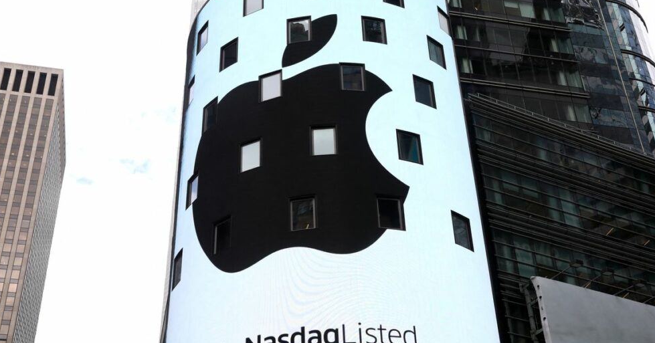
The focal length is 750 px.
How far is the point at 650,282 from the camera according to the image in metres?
43.3

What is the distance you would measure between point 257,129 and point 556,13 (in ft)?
106

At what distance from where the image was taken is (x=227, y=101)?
34809 millimetres

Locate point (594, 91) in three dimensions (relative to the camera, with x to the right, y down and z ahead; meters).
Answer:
(18.98, -5.71, 53.47)

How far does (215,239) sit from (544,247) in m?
18.4

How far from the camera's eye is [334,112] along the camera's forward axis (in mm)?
32437

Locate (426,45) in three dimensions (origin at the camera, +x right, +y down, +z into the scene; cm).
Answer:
(489, -625, 3709)

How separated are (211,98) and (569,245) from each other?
67.9 ft

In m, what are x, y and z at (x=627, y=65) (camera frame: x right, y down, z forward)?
(25.75, -9.12, 64.48)

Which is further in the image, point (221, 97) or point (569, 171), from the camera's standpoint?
point (569, 171)

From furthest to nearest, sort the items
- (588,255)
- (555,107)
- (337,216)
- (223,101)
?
1. (555,107)
2. (588,255)
3. (223,101)
4. (337,216)

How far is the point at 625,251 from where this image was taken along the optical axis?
42934 mm

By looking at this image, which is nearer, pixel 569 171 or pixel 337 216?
pixel 337 216

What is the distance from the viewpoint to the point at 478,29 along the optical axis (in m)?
52.9

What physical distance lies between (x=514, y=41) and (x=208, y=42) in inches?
948

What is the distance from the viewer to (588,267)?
40.7 meters

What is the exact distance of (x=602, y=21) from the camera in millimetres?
62482

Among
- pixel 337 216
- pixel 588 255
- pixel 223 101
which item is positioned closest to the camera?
pixel 337 216

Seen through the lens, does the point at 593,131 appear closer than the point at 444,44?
No

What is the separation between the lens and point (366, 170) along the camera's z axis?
30.8 metres

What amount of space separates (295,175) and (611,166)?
81.0ft

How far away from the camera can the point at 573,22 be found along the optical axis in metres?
57.9

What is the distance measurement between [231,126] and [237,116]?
0.51 m
